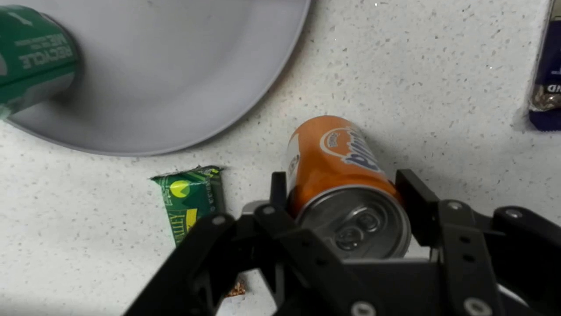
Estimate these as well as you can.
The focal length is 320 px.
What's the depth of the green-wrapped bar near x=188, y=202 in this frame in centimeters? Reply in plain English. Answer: 24.1 cm, roughly.
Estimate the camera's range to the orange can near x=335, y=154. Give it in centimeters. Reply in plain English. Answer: 16.5 cm or so.
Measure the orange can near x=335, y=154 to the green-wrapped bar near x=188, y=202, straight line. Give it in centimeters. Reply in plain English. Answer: Around 12.9 cm, point to point.
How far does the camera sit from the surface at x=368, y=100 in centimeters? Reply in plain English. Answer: Close to 22.9 cm.
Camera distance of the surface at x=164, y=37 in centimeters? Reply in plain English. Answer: It's roughly 21.0 cm from the lens.
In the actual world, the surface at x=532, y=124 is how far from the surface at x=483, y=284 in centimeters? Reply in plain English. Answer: roughly 21.5 cm
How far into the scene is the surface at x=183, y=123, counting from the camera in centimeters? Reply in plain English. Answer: The camera is 22.8 cm from the surface at x=183, y=123.
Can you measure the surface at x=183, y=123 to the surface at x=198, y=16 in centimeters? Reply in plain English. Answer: Around 7.2 cm.
